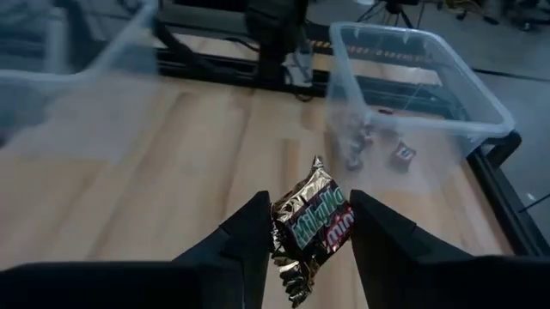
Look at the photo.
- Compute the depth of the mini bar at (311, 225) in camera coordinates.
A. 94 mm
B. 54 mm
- A
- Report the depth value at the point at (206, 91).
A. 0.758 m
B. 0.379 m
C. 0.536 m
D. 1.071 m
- C
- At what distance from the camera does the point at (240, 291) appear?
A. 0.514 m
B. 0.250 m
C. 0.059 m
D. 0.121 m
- C
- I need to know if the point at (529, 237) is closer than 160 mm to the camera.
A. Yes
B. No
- B
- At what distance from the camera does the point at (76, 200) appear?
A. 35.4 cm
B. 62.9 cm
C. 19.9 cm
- A
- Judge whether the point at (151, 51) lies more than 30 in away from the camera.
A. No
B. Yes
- A
